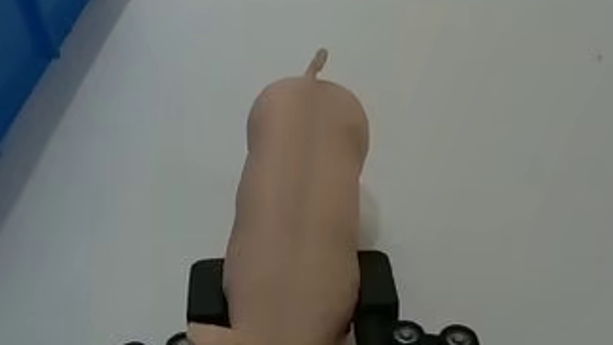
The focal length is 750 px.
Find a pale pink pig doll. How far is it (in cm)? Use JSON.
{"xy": [295, 240], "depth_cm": 15.9}
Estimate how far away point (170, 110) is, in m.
0.245
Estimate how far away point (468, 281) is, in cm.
19.5
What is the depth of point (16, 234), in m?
0.211
